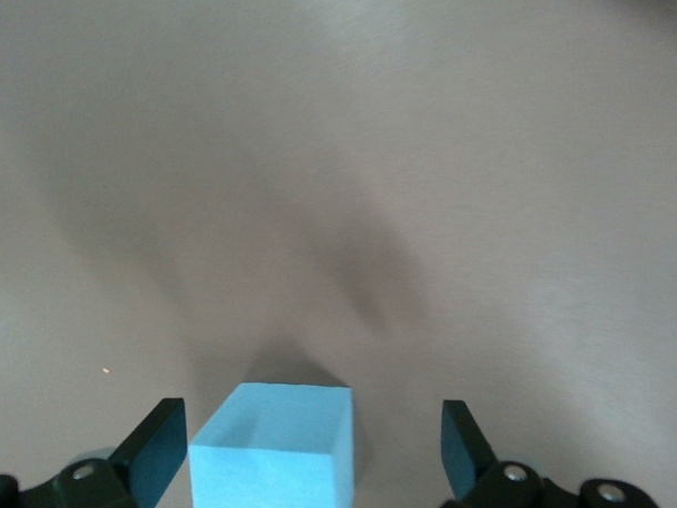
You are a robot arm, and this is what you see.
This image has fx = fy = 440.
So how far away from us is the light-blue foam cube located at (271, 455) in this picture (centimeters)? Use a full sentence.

From the viewpoint of this photo, the light-blue foam cube located at (271, 455) is 16.7 cm away.

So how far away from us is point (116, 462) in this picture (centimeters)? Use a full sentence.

From the viewpoint of this photo, point (116, 462) is 11.3 cm away.

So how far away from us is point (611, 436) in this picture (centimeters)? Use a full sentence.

From the viewpoint of this photo, point (611, 436) is 20.5 cm away.

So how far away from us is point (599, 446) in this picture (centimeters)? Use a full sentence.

From the viewpoint of this photo, point (599, 446) is 20.6 cm away.

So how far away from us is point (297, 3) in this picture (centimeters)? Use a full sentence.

From the viewpoint of this photo, point (297, 3) is 19.7 cm away.

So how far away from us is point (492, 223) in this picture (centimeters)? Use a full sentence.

From the viewpoint of this photo, point (492, 223) is 19.9 cm away.

